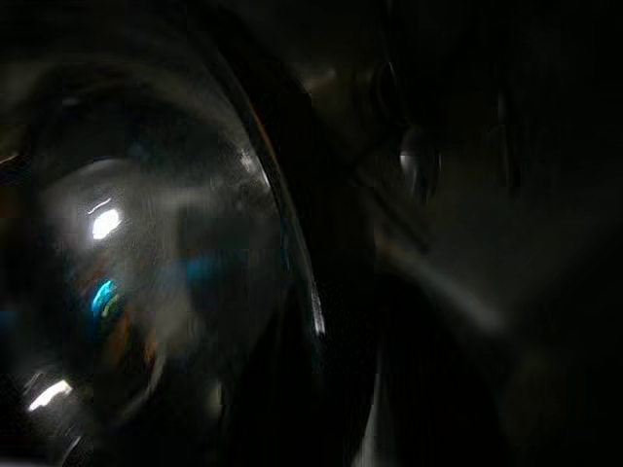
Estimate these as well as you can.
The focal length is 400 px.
Which is farther from the spot the photo was taken from, point (x=82, y=127) or point (x=23, y=364)? Answer in JSON.
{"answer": "point (x=23, y=364)"}
does point (x=109, y=58) sit closer to the lens than point (x=37, y=148) does
Answer in JSON.
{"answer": true}
Which is closer to the camera if you compare point (x=129, y=89) and point (x=82, y=233)? Answer in JSON.
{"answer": "point (x=129, y=89)"}
